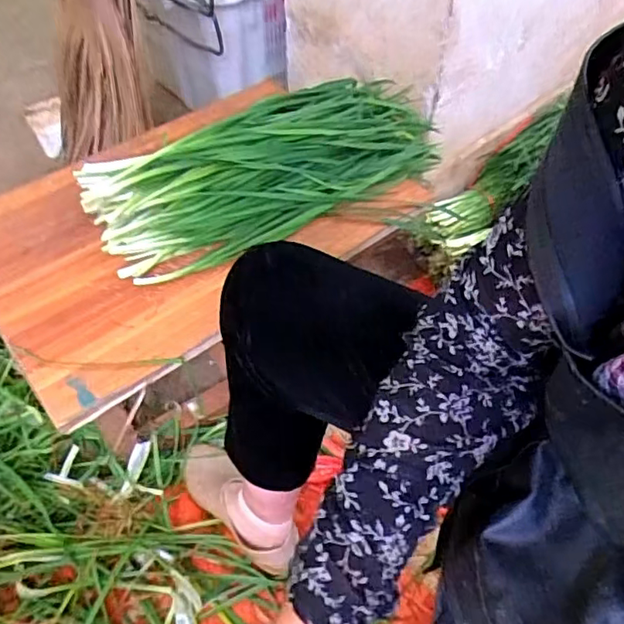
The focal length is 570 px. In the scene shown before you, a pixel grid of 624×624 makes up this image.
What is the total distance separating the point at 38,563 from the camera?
2.304 ft

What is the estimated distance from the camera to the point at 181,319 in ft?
2.110

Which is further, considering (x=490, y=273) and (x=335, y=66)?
(x=335, y=66)

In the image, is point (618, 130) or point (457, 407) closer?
point (618, 130)

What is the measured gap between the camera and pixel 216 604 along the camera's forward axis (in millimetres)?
710

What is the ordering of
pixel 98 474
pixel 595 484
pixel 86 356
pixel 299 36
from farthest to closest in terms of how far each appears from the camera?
pixel 299 36 > pixel 98 474 > pixel 86 356 > pixel 595 484

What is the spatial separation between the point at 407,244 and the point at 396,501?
775 mm

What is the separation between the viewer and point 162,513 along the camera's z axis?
76.0 centimetres

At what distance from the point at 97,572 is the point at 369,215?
56.2 cm

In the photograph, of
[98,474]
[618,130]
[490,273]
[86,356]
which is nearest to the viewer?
[618,130]

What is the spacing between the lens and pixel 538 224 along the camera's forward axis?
0.259 m

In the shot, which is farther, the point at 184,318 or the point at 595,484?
the point at 184,318

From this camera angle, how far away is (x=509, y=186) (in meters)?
1.014

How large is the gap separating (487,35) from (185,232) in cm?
54.9

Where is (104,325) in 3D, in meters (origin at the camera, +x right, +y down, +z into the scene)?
(-0.230, 0.015, 0.637)

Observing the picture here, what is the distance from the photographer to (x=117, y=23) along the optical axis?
0.887m

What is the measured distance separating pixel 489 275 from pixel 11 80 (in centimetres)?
139.5

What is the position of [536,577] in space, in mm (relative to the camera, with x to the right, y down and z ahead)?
(130, 155, 333)

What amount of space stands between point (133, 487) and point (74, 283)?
0.928ft

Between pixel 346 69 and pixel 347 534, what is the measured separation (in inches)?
34.91

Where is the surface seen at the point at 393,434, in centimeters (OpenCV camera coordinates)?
(4.7, 7.0, 32.9)

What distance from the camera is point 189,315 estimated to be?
0.647 m

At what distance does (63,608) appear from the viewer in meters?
0.690
